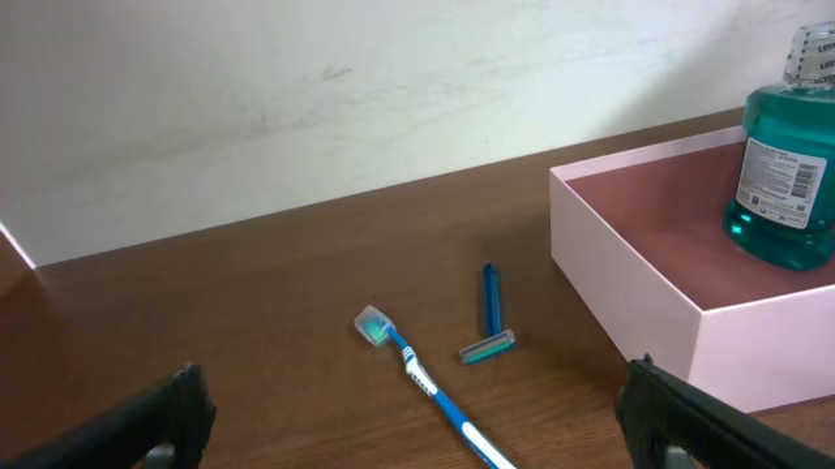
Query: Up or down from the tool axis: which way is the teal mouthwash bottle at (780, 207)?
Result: Down.
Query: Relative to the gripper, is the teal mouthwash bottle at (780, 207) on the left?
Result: No.
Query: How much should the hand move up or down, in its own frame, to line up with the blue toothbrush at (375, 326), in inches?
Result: Down by 6.0 inches.
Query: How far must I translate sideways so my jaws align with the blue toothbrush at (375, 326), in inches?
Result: Left by 1.4 inches.
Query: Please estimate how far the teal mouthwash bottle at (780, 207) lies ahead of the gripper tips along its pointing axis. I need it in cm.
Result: Approx. 22.6 centimeters.
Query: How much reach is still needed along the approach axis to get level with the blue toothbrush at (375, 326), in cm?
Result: Approx. 21.4 centimeters.
